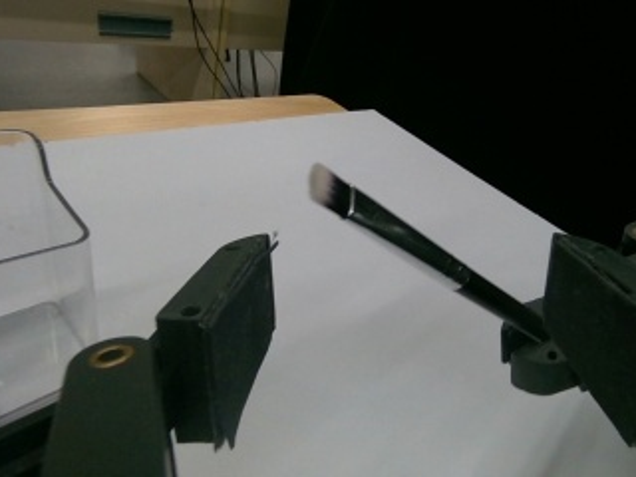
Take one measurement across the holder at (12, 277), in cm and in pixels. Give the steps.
Actual size ≈ 11.6 cm
Edges: (20, 130), (20, 406)
Size in pixels = 406 − 130 = 276 px
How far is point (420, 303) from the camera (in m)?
0.32
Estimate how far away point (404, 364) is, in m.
0.27
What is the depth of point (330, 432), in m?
0.22
